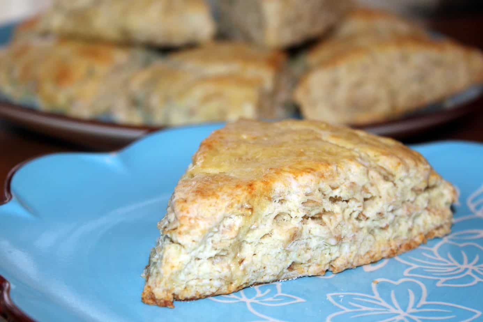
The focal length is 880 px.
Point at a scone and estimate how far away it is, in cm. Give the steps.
Position in the image: (292, 209)
Edge pixels: (159, 238), (439, 175)
Size in the image = sqrt((439 - 159)**2 + (238 - 175)**2) = 287 px
Physical size ~ 9.0 cm
Depth = focal length * physical size / size in the image = 880 * 9.0 / 287 = 27.6 cm
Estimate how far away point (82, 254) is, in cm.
27.4
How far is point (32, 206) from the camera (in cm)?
29.7
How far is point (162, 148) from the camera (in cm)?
35.3
